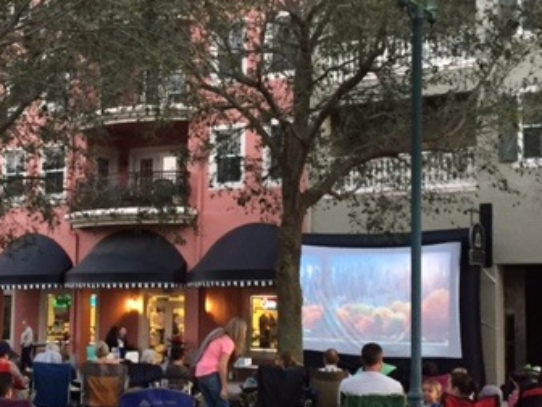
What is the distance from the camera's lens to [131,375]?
1275cm

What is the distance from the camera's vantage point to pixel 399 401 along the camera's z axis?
8869mm

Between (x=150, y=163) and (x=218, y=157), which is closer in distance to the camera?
(x=218, y=157)

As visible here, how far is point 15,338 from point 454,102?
17.3 metres

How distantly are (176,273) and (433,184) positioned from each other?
669cm

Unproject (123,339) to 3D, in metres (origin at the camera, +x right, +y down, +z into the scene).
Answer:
(-3.70, 3.42, 24.61)

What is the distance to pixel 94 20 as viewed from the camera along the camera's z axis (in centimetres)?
1217

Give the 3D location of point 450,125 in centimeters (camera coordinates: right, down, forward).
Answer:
(284, -124, 1593)

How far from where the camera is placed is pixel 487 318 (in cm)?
2183

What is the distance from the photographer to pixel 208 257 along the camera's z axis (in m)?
24.0

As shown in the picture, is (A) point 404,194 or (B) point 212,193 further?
(B) point 212,193

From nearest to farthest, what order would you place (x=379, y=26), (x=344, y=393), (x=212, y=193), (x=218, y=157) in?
(x=344, y=393) < (x=379, y=26) < (x=218, y=157) < (x=212, y=193)

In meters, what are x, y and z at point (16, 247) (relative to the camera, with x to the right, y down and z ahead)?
(-6.49, 1.14, 24.87)

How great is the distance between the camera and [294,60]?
55.9ft

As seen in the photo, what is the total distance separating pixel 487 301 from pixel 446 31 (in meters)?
7.58

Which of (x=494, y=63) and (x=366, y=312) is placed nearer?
(x=494, y=63)

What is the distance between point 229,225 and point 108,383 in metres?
13.0

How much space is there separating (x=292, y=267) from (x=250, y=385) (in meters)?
3.15

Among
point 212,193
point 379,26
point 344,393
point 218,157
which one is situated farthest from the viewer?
point 212,193

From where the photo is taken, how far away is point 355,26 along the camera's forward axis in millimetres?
15908

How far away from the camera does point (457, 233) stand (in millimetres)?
21432

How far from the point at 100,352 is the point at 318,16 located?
22.5 ft

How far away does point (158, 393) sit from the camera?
7.98 meters
